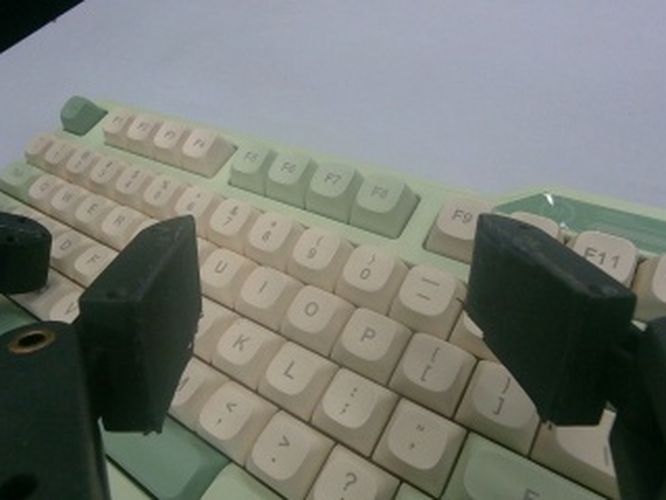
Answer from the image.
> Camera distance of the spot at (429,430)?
0.108 m.
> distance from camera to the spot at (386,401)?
0.116 m.
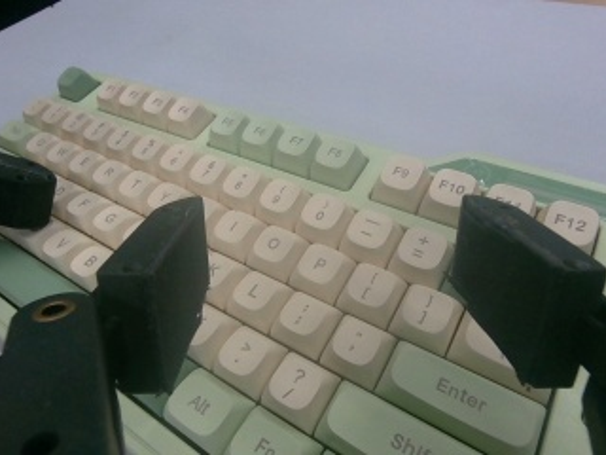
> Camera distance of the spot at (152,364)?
0.065 m.
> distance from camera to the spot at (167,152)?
0.183 m.
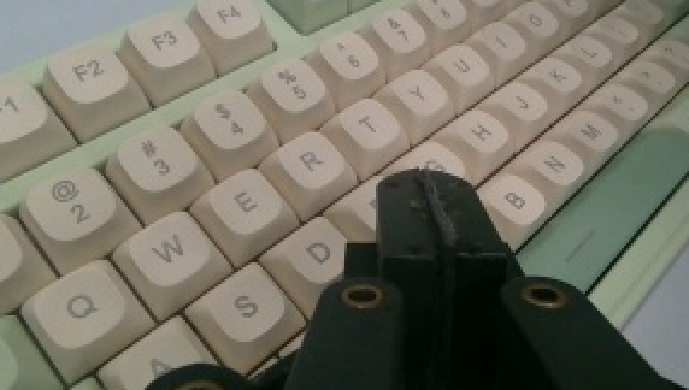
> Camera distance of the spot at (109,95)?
0.119 m.
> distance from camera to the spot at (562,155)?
0.138 m.
